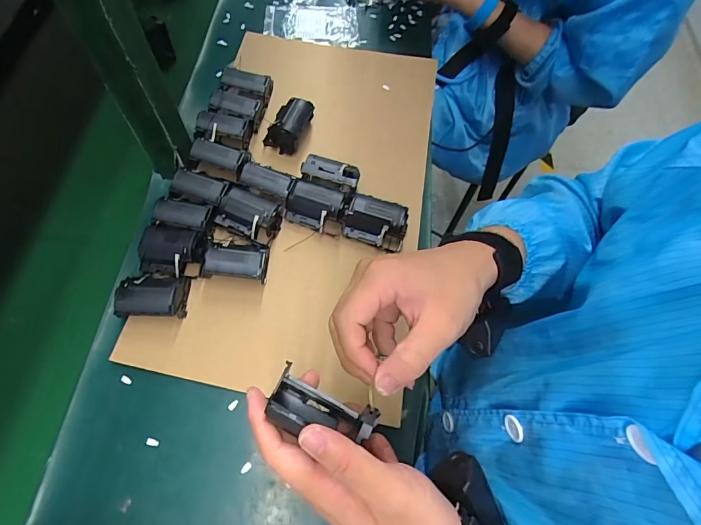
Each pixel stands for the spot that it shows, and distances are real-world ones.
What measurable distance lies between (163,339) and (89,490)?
147mm

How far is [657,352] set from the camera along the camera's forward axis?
0.255 meters

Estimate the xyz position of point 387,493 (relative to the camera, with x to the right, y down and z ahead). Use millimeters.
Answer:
(18, 129, 242)

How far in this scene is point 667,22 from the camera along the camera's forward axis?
515mm

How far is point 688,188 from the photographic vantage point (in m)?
0.285

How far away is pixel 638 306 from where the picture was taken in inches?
10.95

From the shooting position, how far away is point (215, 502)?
1.238ft

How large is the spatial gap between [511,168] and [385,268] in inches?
24.67

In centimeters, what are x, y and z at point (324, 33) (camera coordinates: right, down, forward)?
(-4.5, -37.2, 63.2)

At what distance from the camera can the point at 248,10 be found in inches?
25.34

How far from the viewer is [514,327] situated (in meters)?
0.400

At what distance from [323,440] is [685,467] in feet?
0.567

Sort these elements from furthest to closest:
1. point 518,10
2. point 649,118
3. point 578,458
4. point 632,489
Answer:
point 649,118, point 518,10, point 578,458, point 632,489

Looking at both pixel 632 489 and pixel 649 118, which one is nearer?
pixel 632 489

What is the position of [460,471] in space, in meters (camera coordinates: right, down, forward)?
(0.075, 0.148, 0.314)

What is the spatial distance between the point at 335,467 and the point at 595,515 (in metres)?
0.149

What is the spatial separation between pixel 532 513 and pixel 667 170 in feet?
0.823

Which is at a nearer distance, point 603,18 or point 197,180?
point 197,180

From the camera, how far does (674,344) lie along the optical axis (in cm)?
25.1

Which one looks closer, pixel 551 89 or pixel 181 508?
pixel 181 508

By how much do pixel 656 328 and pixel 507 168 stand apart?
601 millimetres

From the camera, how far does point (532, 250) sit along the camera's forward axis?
0.368 metres

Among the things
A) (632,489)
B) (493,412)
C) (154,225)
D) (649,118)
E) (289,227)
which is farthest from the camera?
(649,118)
